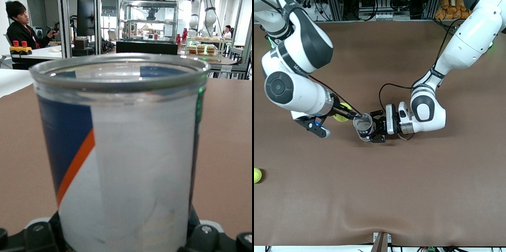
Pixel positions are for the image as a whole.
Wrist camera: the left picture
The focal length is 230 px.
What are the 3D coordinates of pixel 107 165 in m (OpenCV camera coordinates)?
(-0.007, 0.015, 0.085)

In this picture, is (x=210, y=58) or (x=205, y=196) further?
(x=210, y=58)

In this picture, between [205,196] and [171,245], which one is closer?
[171,245]

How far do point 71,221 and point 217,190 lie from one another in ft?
0.968

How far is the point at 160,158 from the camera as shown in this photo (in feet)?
0.284

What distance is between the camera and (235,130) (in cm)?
54.6

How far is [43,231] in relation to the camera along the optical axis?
113 millimetres

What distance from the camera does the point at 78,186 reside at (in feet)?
0.303

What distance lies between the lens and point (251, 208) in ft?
0.991

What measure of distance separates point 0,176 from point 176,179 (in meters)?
0.359

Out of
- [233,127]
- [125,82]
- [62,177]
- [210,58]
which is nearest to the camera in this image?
[125,82]

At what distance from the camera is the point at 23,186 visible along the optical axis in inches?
13.76

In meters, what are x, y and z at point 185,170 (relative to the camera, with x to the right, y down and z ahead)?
(0.026, 0.019, 0.095)

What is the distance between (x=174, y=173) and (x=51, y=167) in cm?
5.4

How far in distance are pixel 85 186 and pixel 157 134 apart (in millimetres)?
35

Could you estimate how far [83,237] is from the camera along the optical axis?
10.2 cm

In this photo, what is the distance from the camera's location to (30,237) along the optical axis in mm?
110

